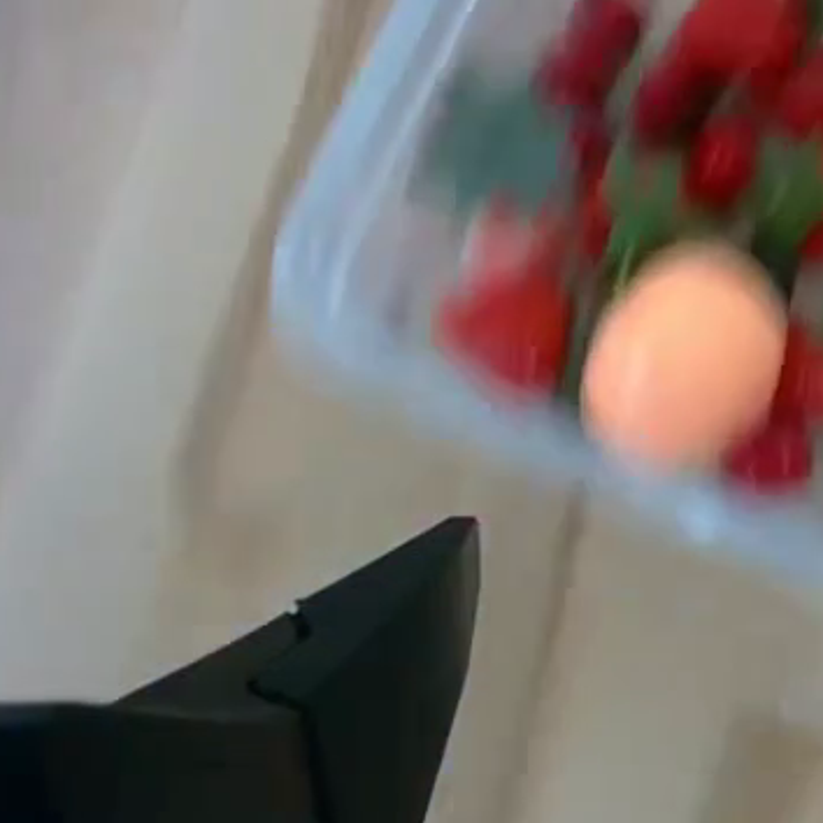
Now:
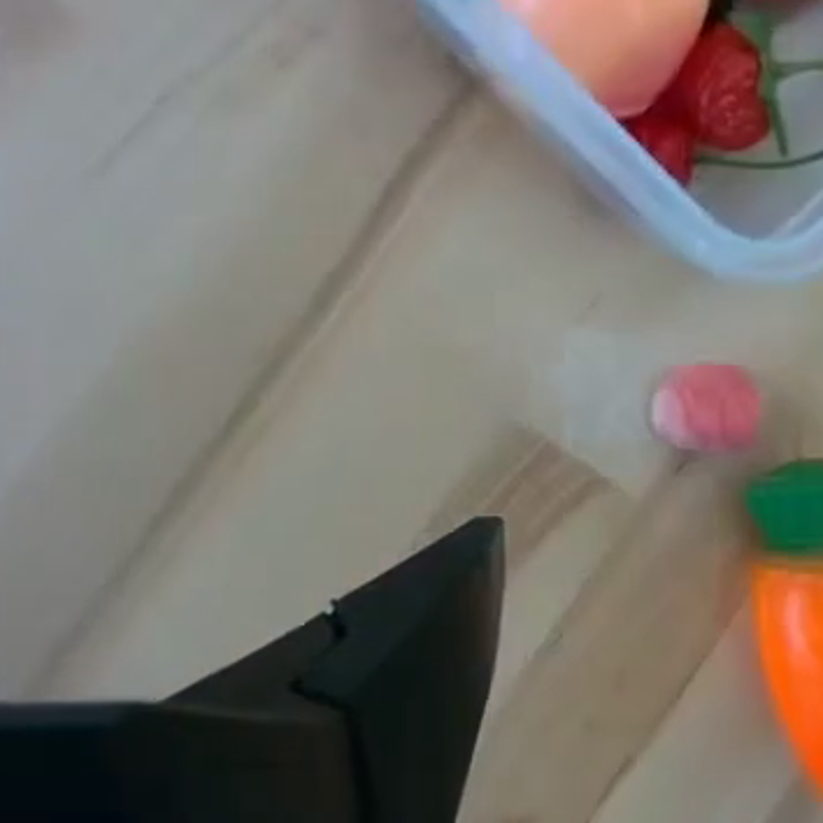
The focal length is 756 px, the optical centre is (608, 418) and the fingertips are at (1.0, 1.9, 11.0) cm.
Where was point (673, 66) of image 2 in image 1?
[767, 395]
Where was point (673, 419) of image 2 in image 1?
out of view
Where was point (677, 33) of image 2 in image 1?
[764, 370]
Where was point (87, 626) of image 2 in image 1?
out of view
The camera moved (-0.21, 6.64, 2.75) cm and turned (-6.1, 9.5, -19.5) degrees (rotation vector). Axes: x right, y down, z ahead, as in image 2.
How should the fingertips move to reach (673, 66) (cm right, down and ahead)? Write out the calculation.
Match in image 1: (767, 395)
Lens distortion: small
Corrected for the turn = (767, 395) rotated by (6.1, -9.5, 19.5) degrees = (654, 349)
Parallax in y = 349 − 66 = 283 px
Pixels from centre = 349 − 418 = -69 px
Depth = (focal length × move down − pixels from centre × move ahead) / parallax = (756 × 6.64 − (-69) × 2.75) / 283 = (5019.84 − (-189.75)) / 283 = 5209.59 / 283 = 18.4 cm
Right of the camera = (x − centre x) × depth / focal length = (673 − 608) × 18.4 / 756 = 1.6 cm
Down from the camera = (y − centre y) × depth / focal length = (66 − 418) × 18.4 / 756 = -8.6 cm
Offset = (right, down, depth) − fingertips = (1.6, -8.6, 18.4) − (1.0, 1.9, 11.0) = (0.6, -10.5, 7.4) cm
Between the fingers? no
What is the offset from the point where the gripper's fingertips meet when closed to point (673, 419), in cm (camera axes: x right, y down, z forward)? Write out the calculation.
Match in image 1: out of view, so can't triangulate
Estimated depth ≈ 21.3 cm
Right of the camera = (x − centre x) × depth / focal length = (673 − 608) × 21.3 / 756 = 1.8 cm
Down from the camera = (y − centre y) × depth / focal length = (419 − 418) × 21.3 / 756 = 0.0 cm
Offset = (right, down, depth) − fingertips = (1.8, 0.0, 21.3) − (1.0, 1.9, 11.0) = (0.8, -1.9, 10.3) cm
Between the fingers? no
